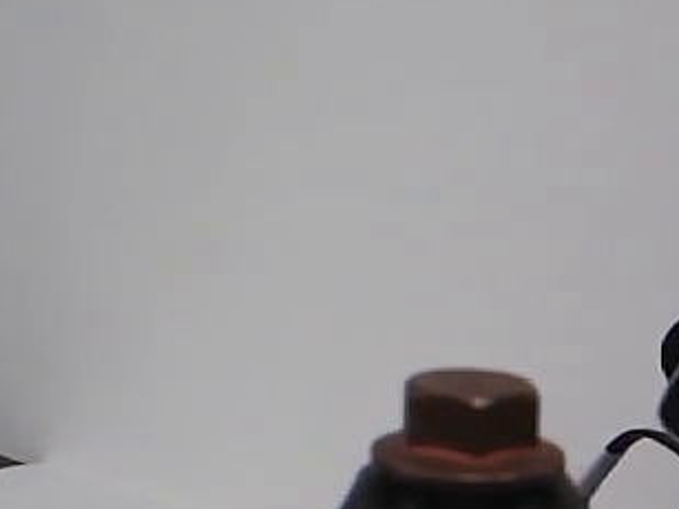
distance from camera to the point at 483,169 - 75.8 cm
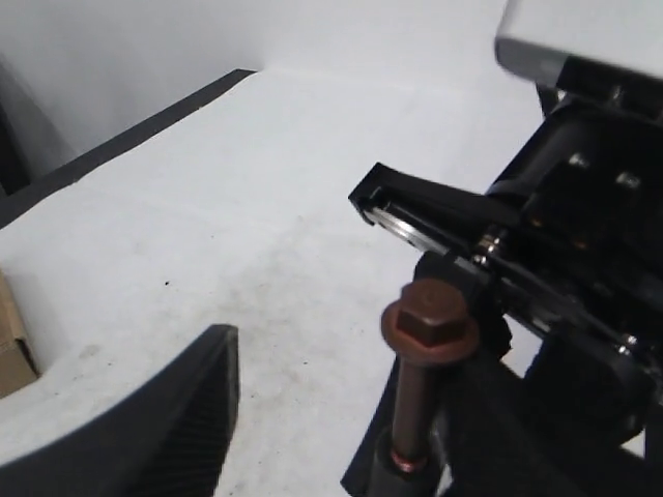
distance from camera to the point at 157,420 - 7.6 cm
